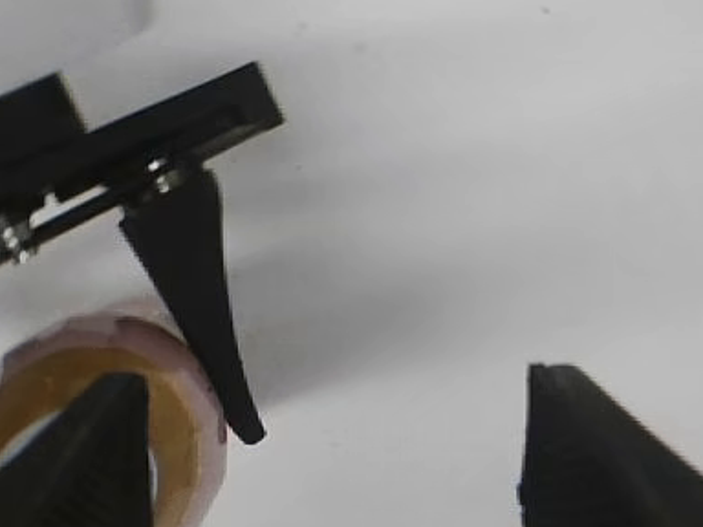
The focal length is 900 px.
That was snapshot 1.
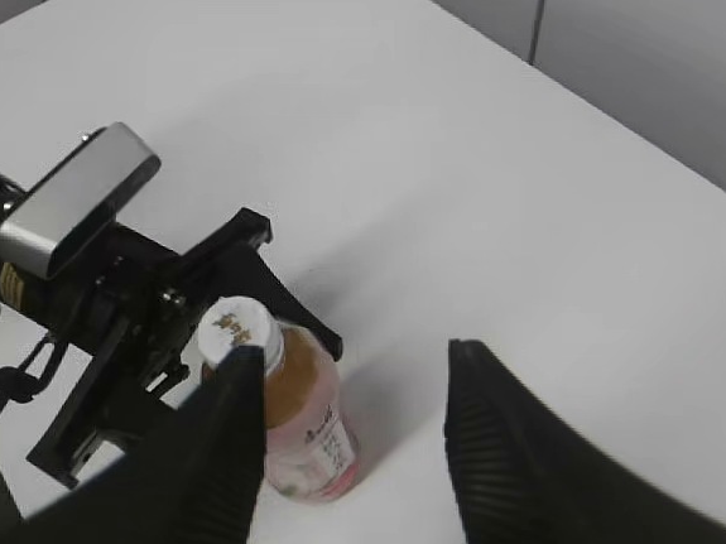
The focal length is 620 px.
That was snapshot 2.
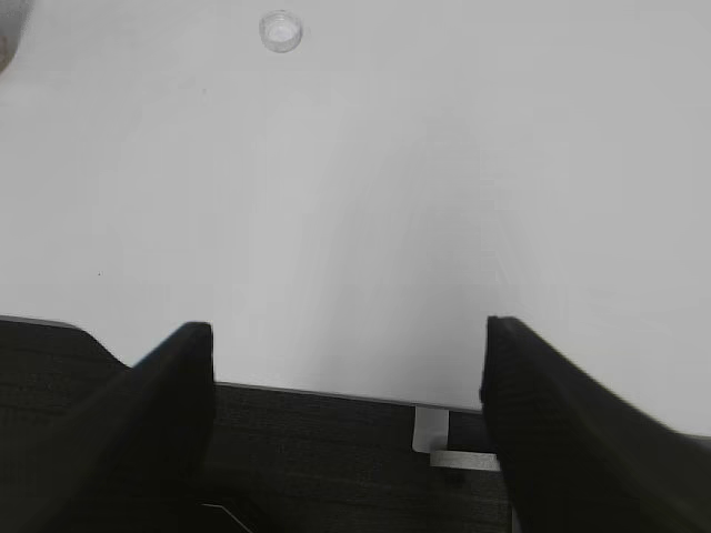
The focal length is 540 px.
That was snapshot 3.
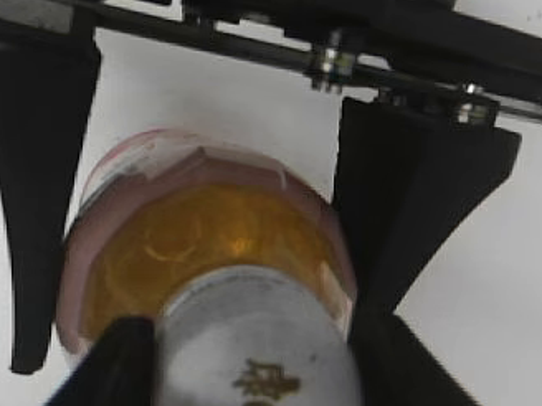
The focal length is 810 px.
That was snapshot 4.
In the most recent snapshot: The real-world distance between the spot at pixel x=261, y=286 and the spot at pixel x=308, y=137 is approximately 0.224 meters.
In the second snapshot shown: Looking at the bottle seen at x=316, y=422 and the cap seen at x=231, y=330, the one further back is the bottle.
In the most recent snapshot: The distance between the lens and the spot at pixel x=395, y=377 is 0.097 meters.
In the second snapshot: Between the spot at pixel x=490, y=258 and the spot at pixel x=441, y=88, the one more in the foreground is the spot at pixel x=490, y=258.
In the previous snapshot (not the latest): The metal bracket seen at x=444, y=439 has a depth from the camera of 0.944 meters.
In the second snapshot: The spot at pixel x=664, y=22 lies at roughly 0.524 meters from the camera.
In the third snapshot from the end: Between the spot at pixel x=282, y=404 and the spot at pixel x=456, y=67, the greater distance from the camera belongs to the spot at pixel x=456, y=67.
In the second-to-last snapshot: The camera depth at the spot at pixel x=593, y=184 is 0.369 meters.
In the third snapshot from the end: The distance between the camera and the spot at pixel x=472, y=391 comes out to 0.099 meters.
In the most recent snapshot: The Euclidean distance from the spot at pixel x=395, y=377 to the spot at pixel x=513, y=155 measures 0.088 meters.
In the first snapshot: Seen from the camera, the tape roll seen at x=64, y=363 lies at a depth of 0.216 meters.
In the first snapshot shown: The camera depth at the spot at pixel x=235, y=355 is 0.239 meters.
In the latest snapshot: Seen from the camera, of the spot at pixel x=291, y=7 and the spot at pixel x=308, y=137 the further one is the spot at pixel x=308, y=137.
